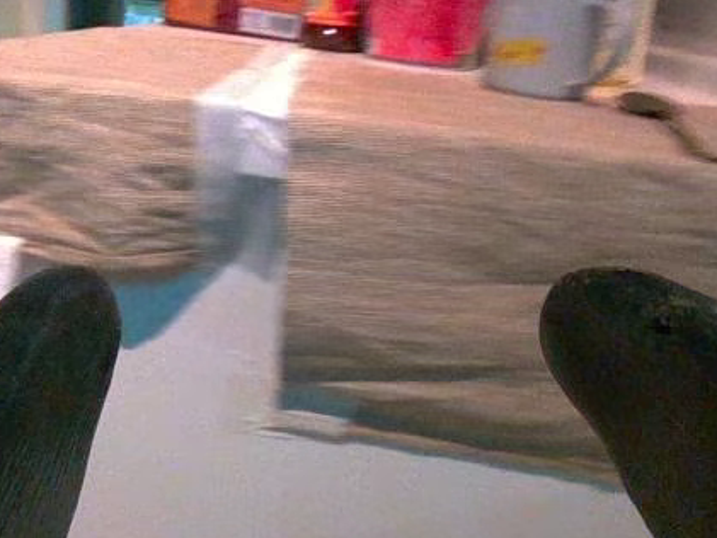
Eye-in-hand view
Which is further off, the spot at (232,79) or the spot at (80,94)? the spot at (232,79)
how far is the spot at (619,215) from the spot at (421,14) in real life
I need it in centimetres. 34cm
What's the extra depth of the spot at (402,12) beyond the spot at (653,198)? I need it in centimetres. 28cm
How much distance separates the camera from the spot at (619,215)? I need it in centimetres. 34cm
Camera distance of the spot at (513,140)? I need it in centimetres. 33cm
